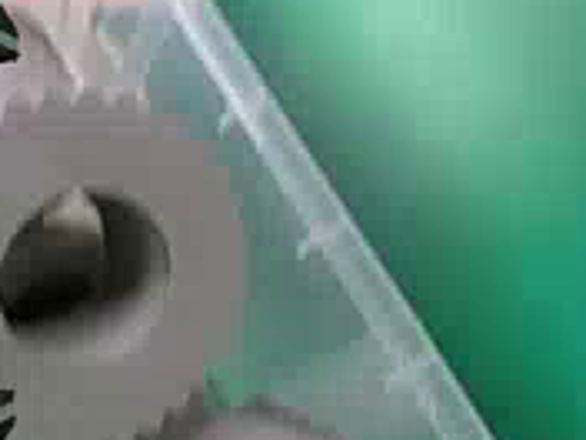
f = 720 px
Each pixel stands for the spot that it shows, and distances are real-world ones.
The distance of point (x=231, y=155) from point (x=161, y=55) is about 4.4 cm.
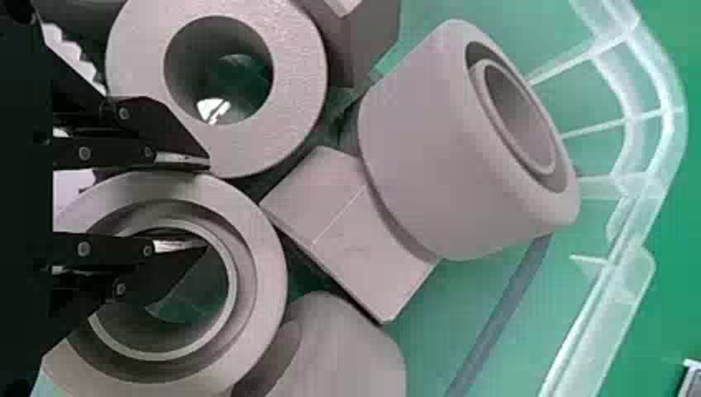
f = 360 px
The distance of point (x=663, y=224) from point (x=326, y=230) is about 39.1 cm.
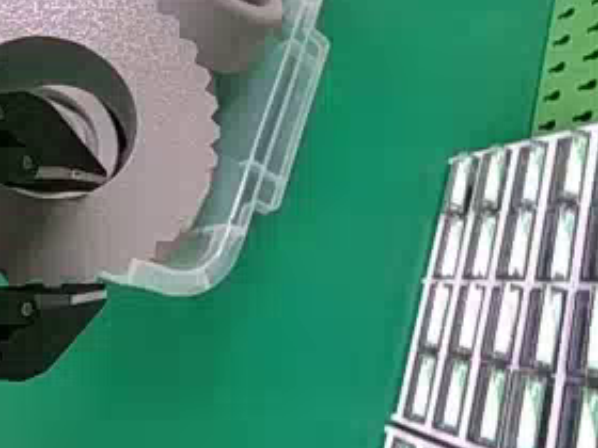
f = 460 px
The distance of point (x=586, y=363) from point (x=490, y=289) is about 11.9 cm.
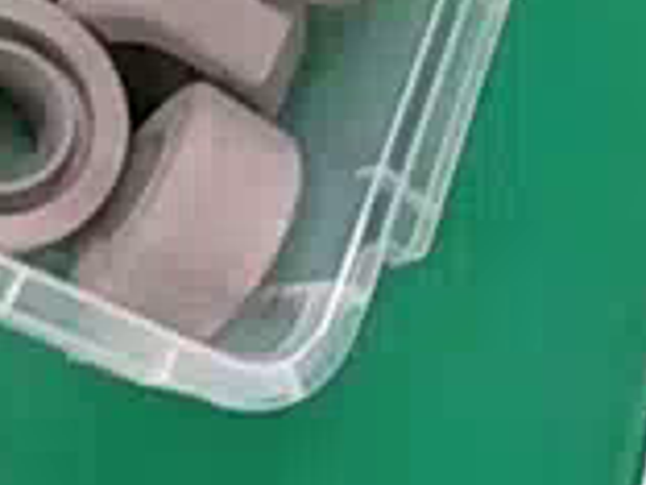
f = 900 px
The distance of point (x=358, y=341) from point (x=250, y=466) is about 8.4 cm.
